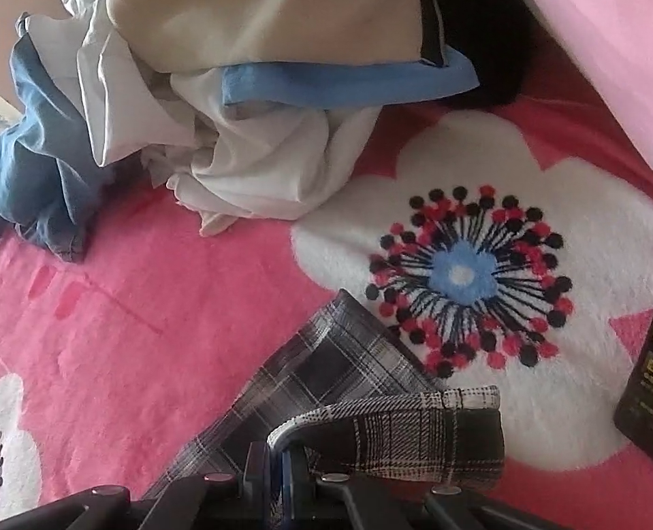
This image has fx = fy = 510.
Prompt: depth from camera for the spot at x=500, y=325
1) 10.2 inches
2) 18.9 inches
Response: 1) 10.2 inches

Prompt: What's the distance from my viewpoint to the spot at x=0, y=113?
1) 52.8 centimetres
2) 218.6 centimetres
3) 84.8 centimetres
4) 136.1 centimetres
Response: 4) 136.1 centimetres

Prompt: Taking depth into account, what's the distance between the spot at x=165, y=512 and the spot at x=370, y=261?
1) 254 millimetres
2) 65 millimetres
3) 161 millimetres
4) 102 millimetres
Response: 1) 254 millimetres

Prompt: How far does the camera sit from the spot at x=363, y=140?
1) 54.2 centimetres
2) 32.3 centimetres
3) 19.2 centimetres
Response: 2) 32.3 centimetres

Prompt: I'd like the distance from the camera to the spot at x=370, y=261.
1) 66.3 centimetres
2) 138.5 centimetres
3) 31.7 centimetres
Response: 3) 31.7 centimetres

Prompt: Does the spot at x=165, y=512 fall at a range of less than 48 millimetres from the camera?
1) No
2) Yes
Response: 1) No

